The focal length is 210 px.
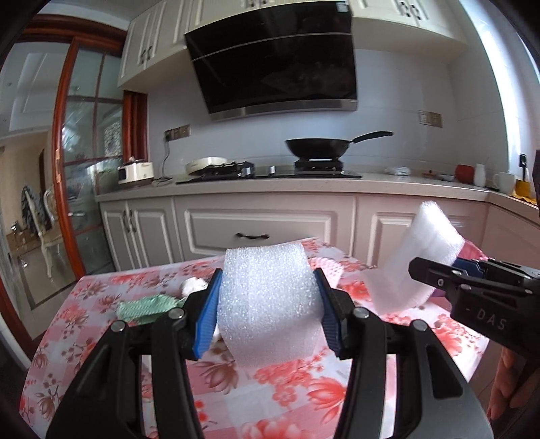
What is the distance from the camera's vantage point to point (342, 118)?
104.9cm

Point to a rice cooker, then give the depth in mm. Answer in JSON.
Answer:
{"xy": [134, 172], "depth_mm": 1183}

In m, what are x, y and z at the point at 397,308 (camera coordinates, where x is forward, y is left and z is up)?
(0.158, -0.121, -0.082)

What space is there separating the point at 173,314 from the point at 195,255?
88.2cm

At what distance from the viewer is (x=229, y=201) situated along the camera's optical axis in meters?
0.77

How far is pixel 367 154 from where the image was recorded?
1069mm

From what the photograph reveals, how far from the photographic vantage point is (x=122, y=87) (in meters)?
1.05

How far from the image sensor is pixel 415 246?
0.474 feet

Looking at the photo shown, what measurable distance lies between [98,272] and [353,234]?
5.825 feet

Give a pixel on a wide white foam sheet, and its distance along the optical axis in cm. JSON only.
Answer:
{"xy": [266, 297], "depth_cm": 10.4}

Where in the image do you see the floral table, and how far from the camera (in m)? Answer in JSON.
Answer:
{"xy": [293, 388], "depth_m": 0.199}

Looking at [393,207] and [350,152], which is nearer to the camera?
[393,207]

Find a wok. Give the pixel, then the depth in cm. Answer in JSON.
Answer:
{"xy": [320, 148], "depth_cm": 80.8}

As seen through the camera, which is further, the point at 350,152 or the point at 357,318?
the point at 350,152

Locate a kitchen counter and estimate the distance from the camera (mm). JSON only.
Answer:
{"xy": [303, 185], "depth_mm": 647}

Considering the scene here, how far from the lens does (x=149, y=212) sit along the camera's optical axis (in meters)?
0.92

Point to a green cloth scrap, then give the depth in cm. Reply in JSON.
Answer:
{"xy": [145, 305], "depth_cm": 29.0}

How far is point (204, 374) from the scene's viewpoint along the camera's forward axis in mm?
218

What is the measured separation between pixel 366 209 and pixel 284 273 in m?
0.61

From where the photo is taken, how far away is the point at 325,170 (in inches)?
33.09

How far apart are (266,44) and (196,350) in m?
1.18

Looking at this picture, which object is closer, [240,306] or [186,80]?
[240,306]

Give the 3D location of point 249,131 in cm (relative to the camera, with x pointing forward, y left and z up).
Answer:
(122.2, 12.3, 57.2)
